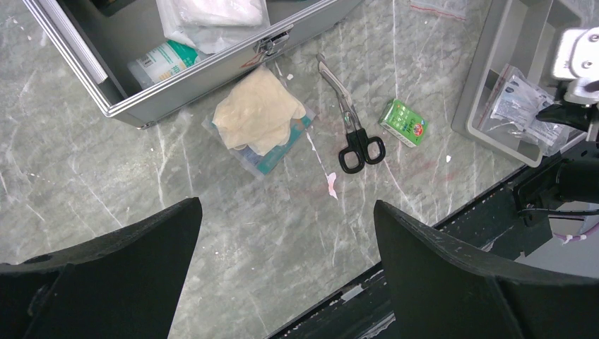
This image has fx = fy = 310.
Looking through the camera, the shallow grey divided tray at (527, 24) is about 0.436 meters away.
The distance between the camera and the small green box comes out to 0.364 meters.
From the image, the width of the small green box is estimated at 0.036 meters.
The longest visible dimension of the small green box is 0.060 meters.
